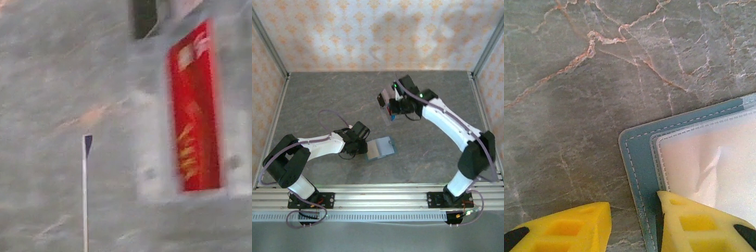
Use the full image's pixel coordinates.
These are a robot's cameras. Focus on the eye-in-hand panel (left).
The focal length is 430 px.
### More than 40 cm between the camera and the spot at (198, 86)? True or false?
false

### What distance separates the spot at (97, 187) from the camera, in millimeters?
The spot at (97, 187) sits about 286 mm away.

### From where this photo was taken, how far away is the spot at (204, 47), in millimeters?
That's 220 mm.

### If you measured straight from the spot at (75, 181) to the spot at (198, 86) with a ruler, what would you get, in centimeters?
The distance is about 11.2 cm.

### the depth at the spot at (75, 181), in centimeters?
I'd say 28.9 cm.

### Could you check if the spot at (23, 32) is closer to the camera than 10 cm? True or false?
false

